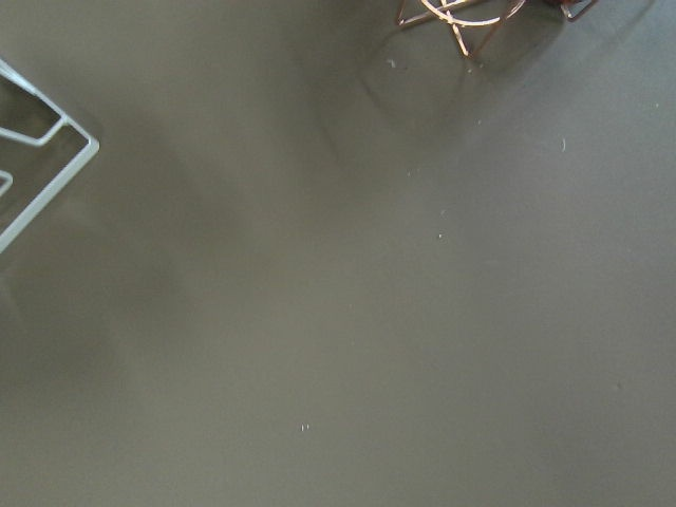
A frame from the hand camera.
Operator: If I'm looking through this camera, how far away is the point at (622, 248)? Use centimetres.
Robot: The depth is 38.0 cm.
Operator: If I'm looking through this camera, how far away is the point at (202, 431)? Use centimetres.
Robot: The depth is 35.7 cm.
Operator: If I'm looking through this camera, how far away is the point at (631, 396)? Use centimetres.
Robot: The depth is 37.6 cm.
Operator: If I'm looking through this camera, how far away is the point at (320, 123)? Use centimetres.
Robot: The depth is 37.0 cm.
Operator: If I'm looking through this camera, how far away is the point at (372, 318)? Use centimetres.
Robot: The depth is 36.7 cm.
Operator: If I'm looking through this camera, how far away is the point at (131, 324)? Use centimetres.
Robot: The depth is 35.7 cm.
